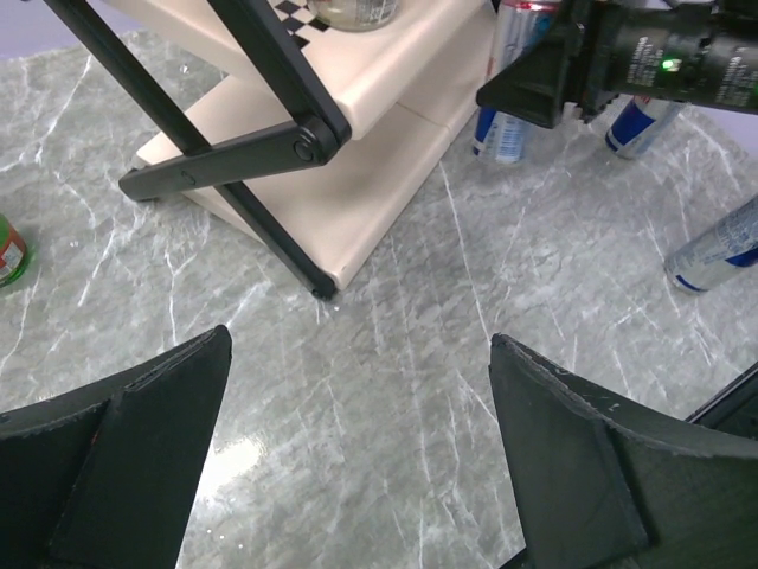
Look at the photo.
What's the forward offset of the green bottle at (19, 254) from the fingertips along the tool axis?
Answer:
About 19.5 centimetres.
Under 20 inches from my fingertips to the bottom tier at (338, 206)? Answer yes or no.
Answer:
Yes.
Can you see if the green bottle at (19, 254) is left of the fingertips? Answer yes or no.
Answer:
Yes.
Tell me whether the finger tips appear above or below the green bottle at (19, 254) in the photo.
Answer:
Below.
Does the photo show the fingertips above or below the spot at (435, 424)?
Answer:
Above.
